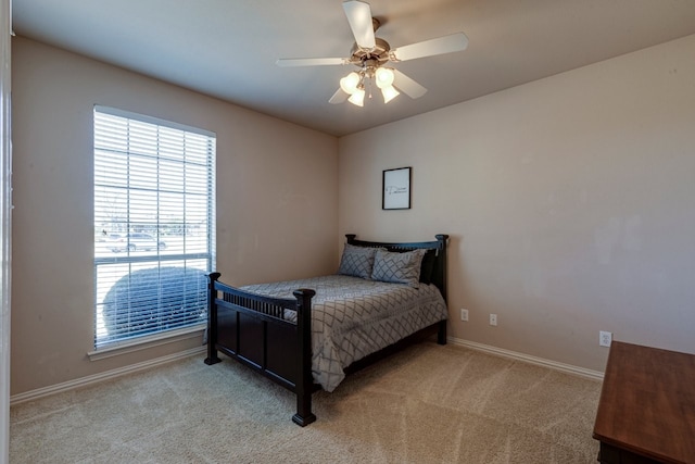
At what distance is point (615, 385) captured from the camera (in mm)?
1375

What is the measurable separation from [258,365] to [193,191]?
5.77 feet

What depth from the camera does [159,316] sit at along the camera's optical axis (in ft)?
9.71

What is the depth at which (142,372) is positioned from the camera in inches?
110

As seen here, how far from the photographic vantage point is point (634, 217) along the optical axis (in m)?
2.51

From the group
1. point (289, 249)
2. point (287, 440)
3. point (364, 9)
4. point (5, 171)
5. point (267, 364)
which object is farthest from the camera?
point (289, 249)

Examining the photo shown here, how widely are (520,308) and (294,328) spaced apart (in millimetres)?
2158

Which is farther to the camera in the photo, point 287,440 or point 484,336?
point 484,336

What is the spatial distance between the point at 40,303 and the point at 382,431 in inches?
100

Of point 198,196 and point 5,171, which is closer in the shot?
point 5,171

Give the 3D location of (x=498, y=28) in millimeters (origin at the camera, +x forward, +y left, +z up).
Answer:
(2191, -1001, 1342)

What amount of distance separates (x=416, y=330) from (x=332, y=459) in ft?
4.99

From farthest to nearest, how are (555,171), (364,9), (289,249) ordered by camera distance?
(289,249), (555,171), (364,9)

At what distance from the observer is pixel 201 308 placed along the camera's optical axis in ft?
10.7

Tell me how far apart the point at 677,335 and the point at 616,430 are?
1.95 m

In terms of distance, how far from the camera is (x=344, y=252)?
408cm

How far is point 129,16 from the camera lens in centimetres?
208

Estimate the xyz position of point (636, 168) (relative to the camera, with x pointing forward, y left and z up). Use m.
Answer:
(2.50, -2.19, 0.48)

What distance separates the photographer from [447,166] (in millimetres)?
3570

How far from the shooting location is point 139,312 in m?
2.84

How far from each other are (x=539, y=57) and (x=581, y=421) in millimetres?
2582

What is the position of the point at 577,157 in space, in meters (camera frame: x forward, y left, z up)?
(2.76, -1.91, 0.62)

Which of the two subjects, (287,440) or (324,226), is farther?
(324,226)
